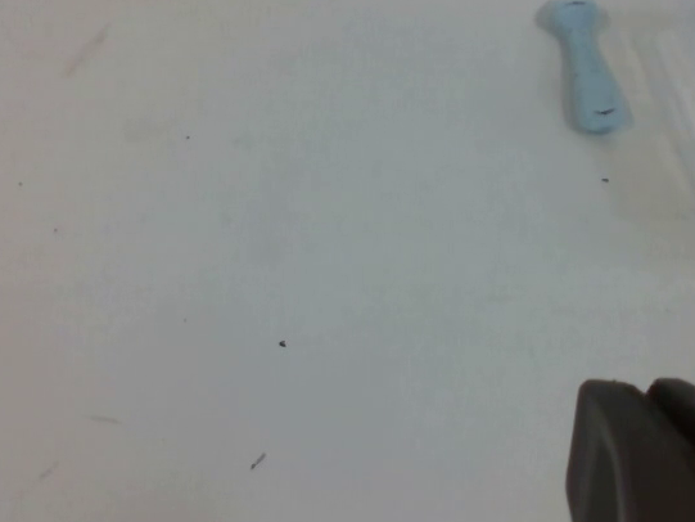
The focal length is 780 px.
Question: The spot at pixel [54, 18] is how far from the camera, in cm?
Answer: 50.3

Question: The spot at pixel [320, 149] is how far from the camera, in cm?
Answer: 40.1

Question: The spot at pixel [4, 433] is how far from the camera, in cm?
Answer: 29.4

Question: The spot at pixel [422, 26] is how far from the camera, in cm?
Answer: 47.7

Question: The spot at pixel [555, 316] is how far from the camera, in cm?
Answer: 30.9

